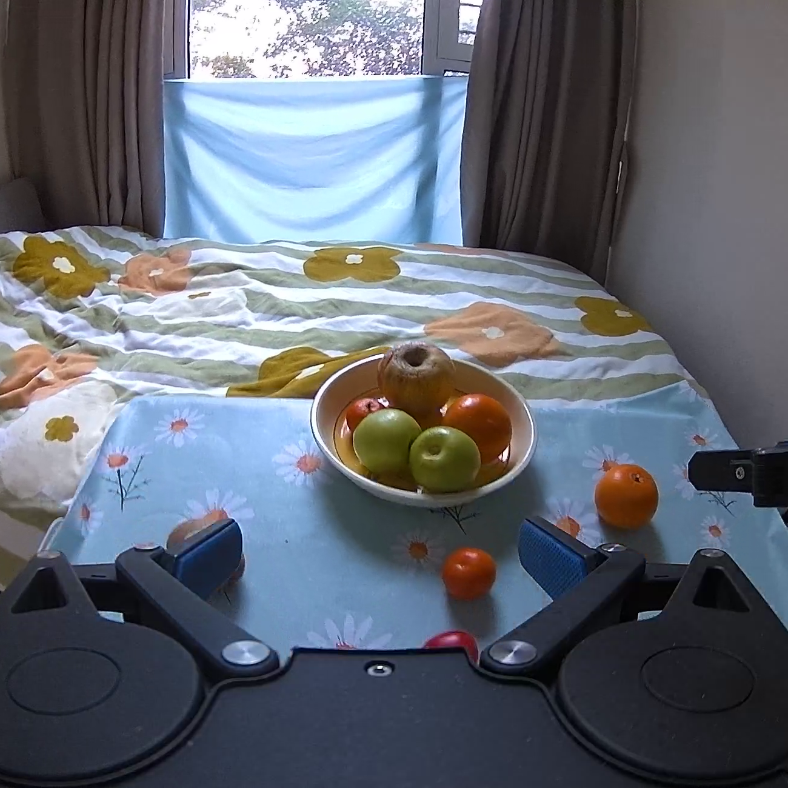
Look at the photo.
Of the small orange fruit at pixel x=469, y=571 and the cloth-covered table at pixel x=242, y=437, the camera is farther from the cloth-covered table.
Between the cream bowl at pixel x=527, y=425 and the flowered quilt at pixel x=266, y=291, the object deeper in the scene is the flowered quilt.
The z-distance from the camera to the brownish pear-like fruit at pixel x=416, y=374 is 15.4 in.
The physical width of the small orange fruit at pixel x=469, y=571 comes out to 1.5 in.
